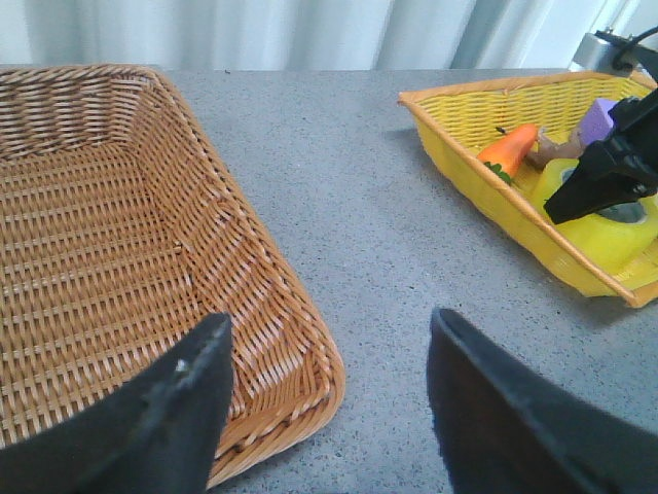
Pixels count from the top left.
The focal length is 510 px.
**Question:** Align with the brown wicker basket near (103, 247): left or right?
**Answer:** left

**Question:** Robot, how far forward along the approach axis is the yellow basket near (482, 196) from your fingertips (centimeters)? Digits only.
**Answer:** 32.8

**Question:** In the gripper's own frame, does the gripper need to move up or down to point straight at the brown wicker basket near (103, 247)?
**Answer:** down

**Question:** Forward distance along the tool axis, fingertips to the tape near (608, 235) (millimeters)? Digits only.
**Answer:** 285

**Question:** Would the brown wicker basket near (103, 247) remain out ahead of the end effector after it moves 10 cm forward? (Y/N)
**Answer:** Y

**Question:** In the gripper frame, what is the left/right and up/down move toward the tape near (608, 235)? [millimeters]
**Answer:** right: 230; down: 80

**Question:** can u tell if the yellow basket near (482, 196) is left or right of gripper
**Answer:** right

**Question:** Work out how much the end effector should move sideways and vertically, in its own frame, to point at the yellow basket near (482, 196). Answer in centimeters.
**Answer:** right: 13.9; down: 5.9

